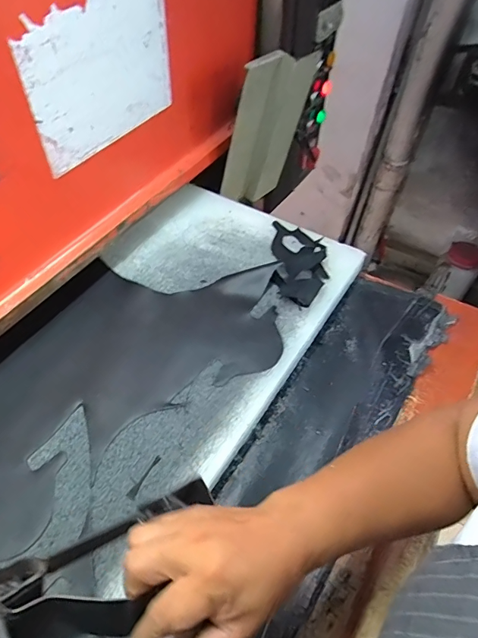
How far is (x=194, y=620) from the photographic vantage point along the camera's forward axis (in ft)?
0.81

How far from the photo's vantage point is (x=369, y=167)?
1.82m

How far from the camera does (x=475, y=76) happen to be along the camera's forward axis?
1.56 meters

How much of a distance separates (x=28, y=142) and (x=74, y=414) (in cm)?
31.5

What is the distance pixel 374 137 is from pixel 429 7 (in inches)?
19.97

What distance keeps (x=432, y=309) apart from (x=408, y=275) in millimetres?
1754

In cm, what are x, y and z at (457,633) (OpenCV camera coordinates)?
(11.2, 16.2, 22.2)

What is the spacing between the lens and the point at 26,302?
0.55 meters

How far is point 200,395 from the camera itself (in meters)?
0.54

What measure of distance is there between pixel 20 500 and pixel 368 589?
14.38 inches

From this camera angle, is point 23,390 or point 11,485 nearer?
point 11,485

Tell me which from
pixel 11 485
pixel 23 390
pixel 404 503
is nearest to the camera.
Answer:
pixel 404 503

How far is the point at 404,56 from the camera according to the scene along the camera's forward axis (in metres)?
1.37

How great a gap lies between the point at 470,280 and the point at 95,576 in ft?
6.68

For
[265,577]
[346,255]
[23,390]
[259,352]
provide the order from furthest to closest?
[346,255] → [259,352] → [23,390] → [265,577]

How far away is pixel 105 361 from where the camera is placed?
21.68 inches

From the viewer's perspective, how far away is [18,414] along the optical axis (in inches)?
19.62

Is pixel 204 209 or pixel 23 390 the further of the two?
pixel 204 209

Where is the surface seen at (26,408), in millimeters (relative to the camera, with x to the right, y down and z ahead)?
(-254, 107, 505)

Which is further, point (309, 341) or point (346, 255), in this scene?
point (346, 255)

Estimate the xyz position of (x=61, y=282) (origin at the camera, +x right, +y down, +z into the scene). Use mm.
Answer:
(-244, -49, 585)

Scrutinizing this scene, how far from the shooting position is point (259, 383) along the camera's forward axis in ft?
1.83

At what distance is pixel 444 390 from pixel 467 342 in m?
0.10
